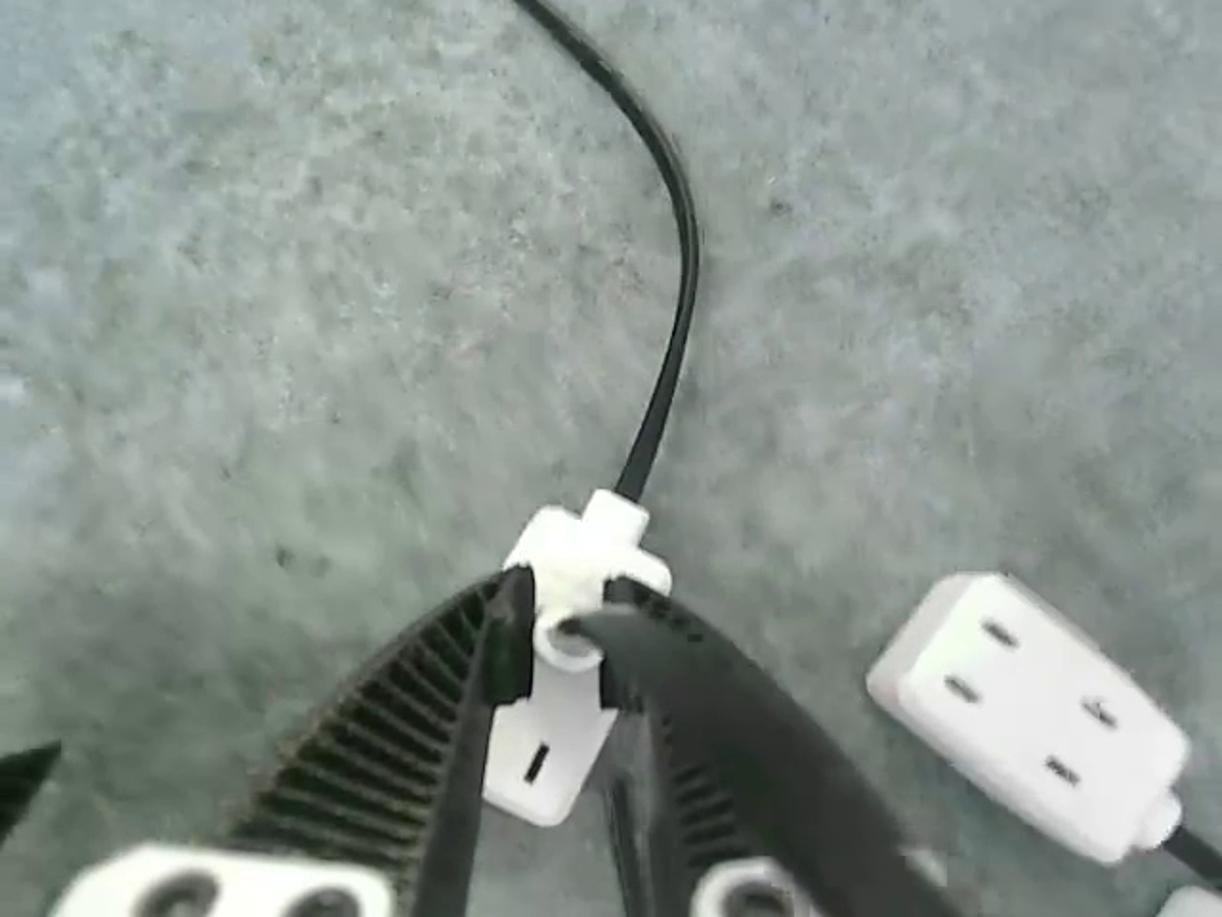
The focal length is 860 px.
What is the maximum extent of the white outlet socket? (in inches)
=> 2 in.
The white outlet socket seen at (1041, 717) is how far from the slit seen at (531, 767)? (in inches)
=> 3 in.
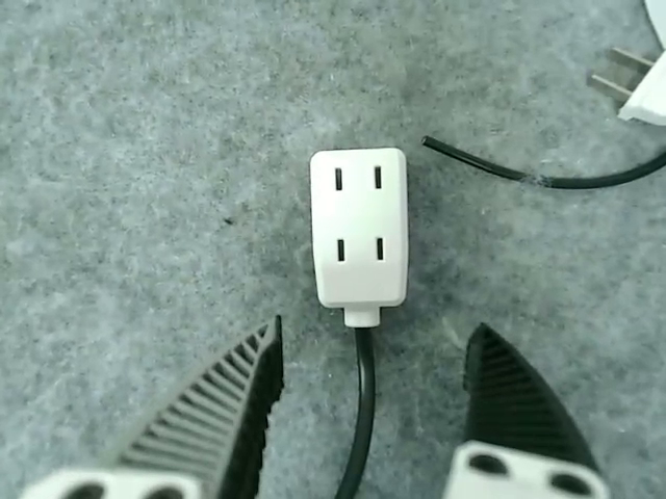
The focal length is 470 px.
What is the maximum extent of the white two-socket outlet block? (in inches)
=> 2 in.
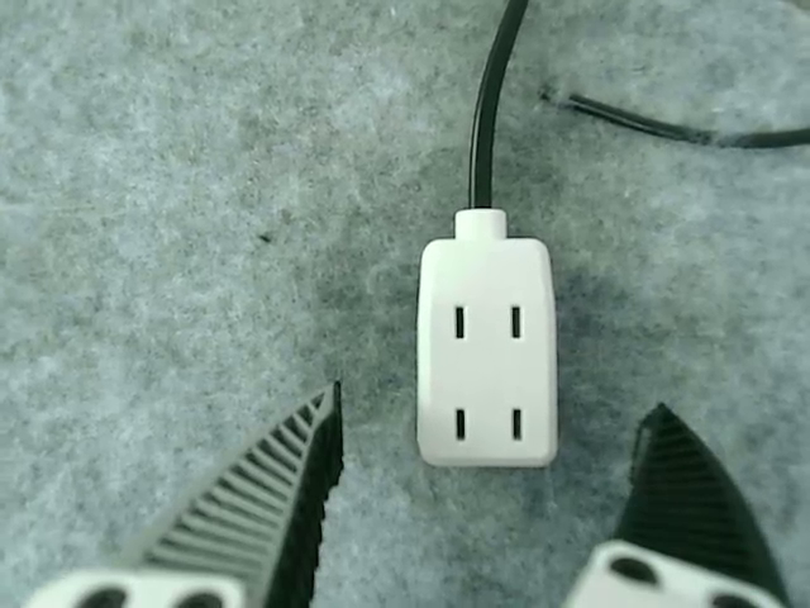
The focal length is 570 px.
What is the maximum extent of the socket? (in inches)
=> 2 in.
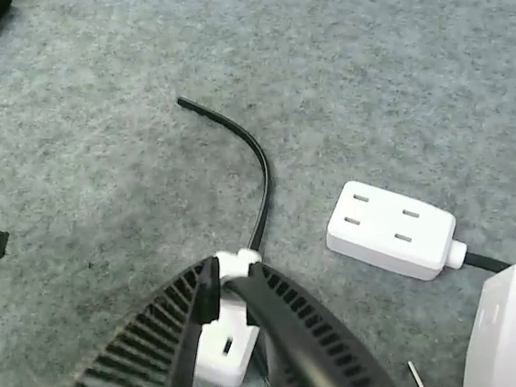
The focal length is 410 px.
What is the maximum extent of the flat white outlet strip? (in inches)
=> 2 in.
